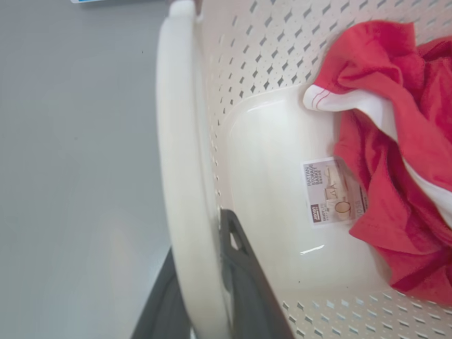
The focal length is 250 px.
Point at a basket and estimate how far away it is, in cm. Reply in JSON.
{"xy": [241, 52], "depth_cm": 16.7}
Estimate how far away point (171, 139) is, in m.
0.06
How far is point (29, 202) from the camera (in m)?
0.23
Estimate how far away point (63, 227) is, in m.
0.23
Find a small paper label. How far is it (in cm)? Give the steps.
Location: (336, 195)
Edges: (329, 157), (340, 221)
Apparent span = √((340 − 329)² + (221 − 157)²) = 65 px
True span ≈ 5.6 cm
Distance = focal length × true span / apparent span = 250 × 5.6 / 65 = 21.5 cm
